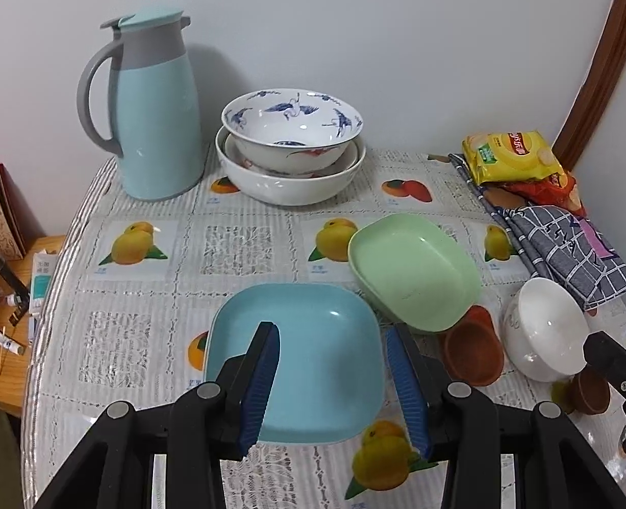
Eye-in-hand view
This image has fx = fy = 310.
From where this photo was taken, how far away is pixel (135,146)? Use inches. A rough figure will do. Number only.
12
From where this photo was taken, how far away is the blue plate seen at (295,359)? Use inches. A rough figure will do. Number only.
10
From where this photo was taken, how far away is pixel (191,317)? Use inches. A rough figure will do. Number only.
11
From where this photo was taken, how far away is pixel (501,74)? Use inches. A rough figure will do. Number only.
17
From where this photo was taken, how far away is pixel (99,93)? Use inches. A rough figure will do. Number only.
14
